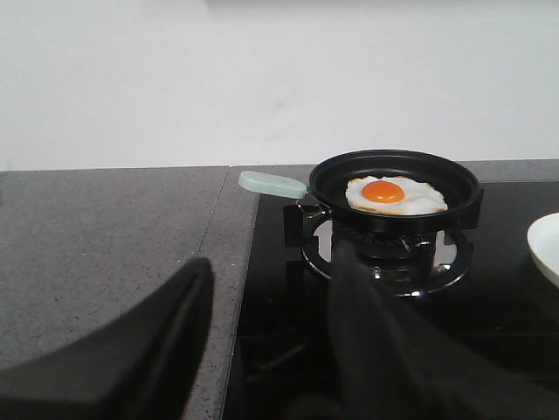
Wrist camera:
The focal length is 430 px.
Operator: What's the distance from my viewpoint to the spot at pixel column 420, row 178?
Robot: about 0.498 metres
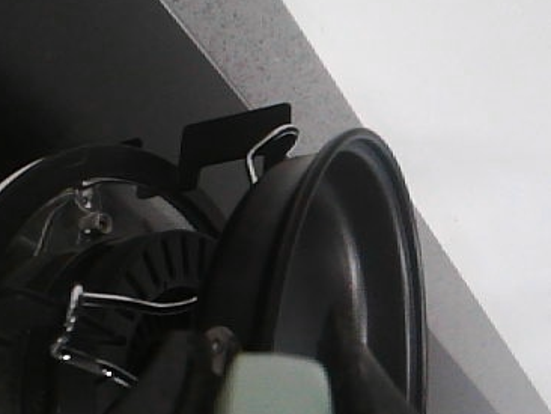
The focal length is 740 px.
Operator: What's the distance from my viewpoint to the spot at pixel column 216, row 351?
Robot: about 0.106 metres
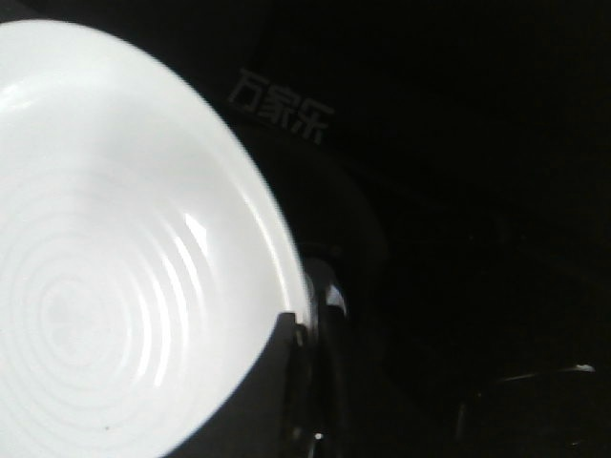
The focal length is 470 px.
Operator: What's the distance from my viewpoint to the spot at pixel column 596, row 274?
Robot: about 0.153 metres
